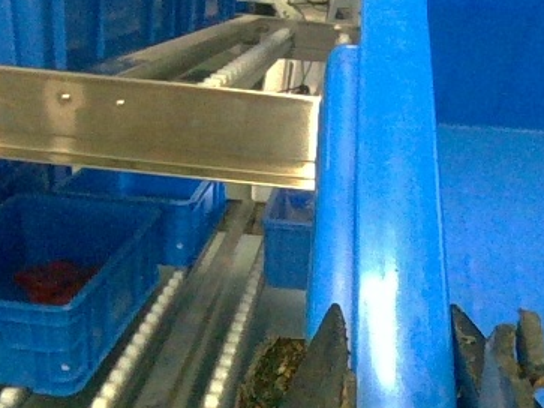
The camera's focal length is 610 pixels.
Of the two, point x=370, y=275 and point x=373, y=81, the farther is point x=373, y=81.
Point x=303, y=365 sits 8.3 cm from the camera.
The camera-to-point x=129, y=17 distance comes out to 81.3 cm.
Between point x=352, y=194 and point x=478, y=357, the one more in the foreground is point x=478, y=357.
